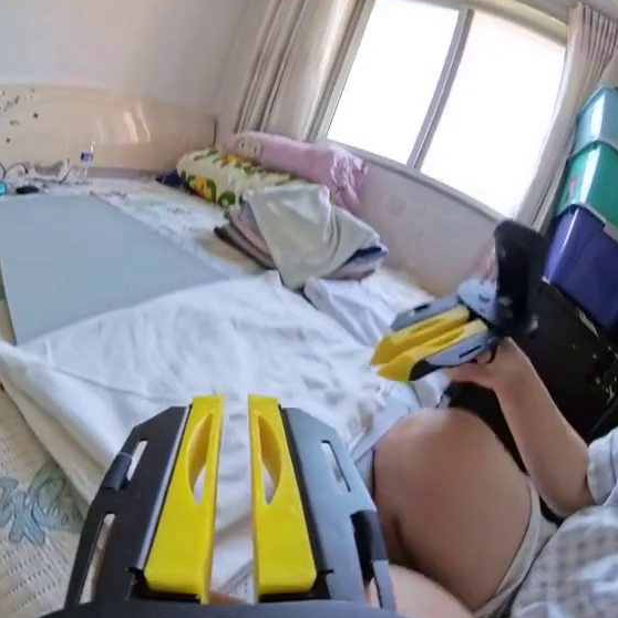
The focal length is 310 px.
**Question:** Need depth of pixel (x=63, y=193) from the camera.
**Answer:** 113.1 cm.

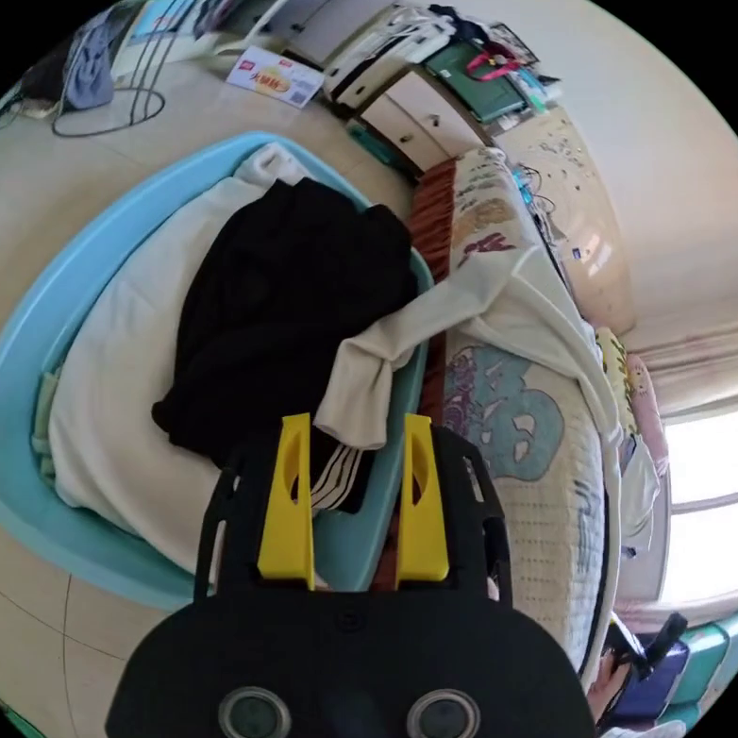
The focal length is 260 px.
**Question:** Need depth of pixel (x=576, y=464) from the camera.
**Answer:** 15.4 cm.

